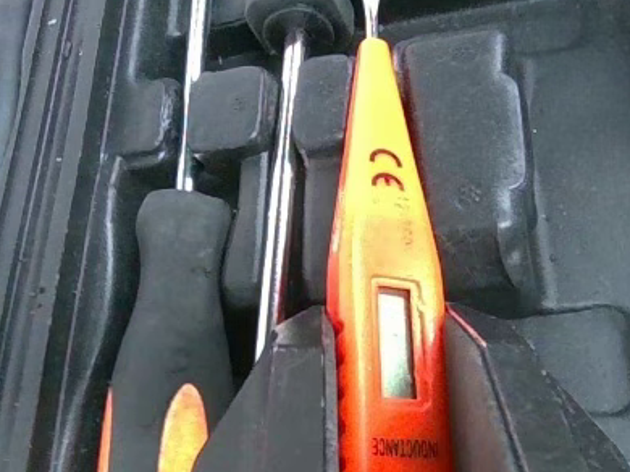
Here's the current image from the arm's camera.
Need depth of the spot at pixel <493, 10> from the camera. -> 5.5 inches.
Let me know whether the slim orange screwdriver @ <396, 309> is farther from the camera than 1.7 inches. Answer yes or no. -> Yes.
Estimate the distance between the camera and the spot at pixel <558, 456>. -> 2.4 inches.
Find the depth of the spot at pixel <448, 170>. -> 4.3 inches.
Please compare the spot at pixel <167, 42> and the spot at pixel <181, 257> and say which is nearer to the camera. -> The spot at pixel <181, 257>.
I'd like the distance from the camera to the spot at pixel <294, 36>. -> 5.3 inches.
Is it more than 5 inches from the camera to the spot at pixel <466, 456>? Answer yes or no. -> No.
